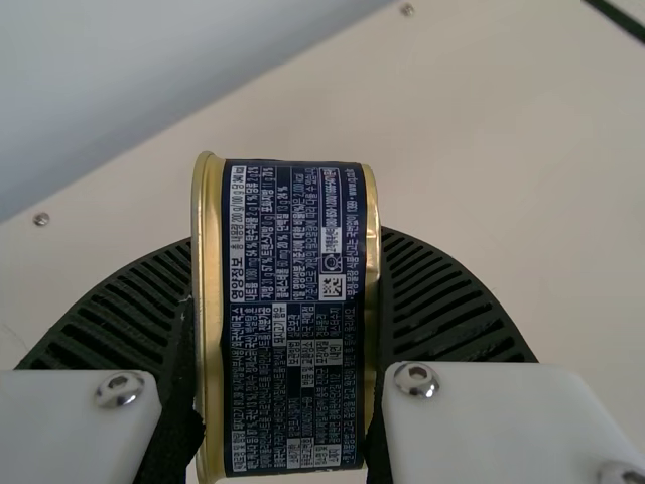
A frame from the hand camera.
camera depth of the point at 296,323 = 10.3 cm
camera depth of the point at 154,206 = 39.4 cm
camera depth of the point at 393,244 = 12.3 cm
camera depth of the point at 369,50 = 45.4 cm
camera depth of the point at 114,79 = 37.2 cm
